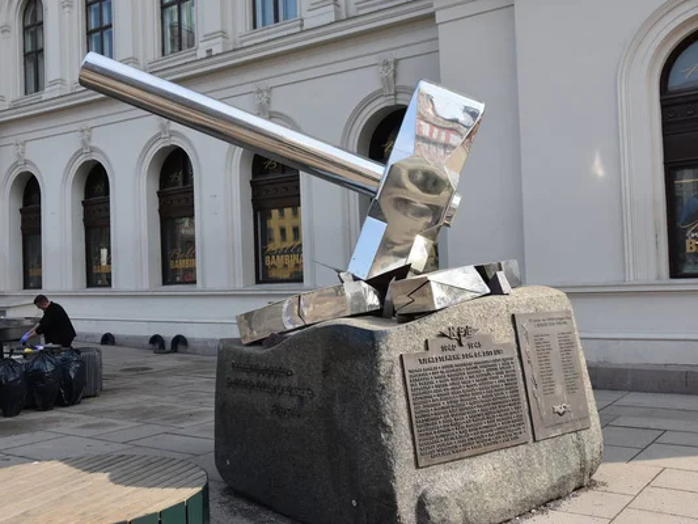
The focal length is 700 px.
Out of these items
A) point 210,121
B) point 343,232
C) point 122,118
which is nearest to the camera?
point 210,121

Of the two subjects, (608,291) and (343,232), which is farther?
(343,232)

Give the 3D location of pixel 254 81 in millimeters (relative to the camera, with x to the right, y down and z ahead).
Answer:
(-1957, -3736, 14464)

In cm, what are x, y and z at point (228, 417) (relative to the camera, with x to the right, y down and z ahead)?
(-87, 112, 502)

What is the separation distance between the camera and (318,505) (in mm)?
4251

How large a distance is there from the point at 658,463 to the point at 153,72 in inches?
550

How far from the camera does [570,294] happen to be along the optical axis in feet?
32.5

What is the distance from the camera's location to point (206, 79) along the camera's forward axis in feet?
50.0

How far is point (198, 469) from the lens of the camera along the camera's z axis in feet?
13.4

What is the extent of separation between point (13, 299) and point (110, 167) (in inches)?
213

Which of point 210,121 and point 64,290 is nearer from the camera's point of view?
point 210,121

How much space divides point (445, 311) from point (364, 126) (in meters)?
9.20

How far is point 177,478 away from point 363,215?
9.94 m

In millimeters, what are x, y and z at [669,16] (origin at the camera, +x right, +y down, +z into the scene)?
(4302, -3294, 9462)

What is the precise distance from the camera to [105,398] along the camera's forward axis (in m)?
9.74

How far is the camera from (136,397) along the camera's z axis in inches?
384

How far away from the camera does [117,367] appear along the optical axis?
42.8 feet

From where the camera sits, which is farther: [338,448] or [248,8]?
[248,8]

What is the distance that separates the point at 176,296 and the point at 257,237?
7.64 feet

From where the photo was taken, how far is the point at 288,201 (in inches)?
567

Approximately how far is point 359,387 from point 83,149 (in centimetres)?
1539

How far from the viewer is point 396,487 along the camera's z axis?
3803 mm

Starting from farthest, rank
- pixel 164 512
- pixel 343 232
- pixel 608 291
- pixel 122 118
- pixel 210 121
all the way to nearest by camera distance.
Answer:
pixel 122 118, pixel 343 232, pixel 608 291, pixel 210 121, pixel 164 512
